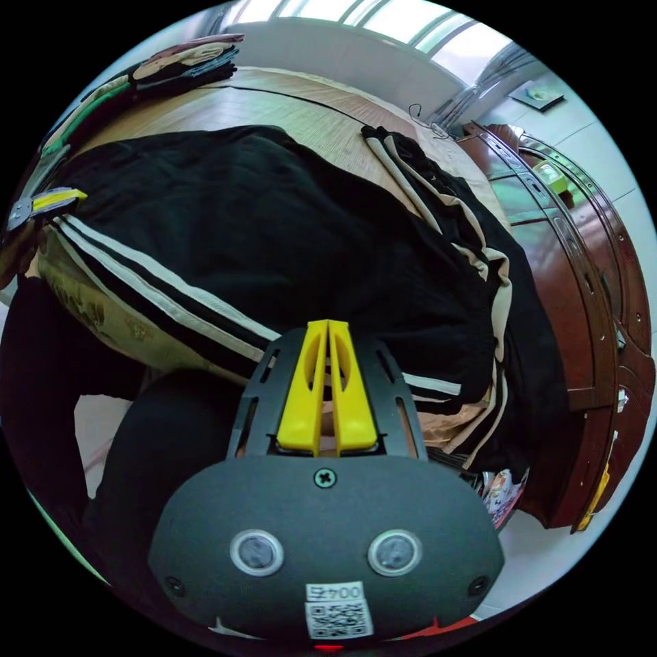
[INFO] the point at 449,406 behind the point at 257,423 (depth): 6.4 inches
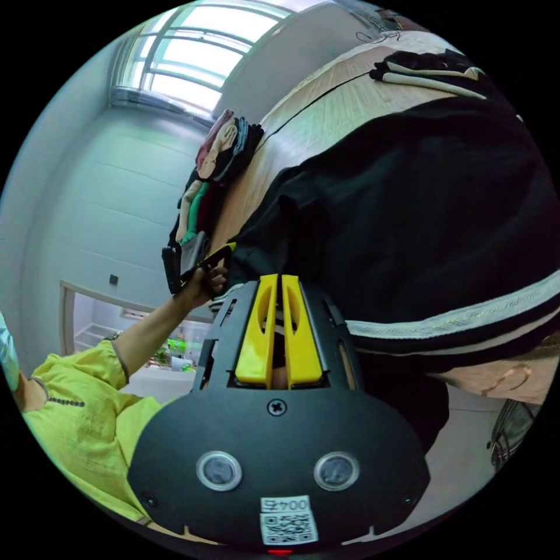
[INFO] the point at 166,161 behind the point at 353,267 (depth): 65.6 inches
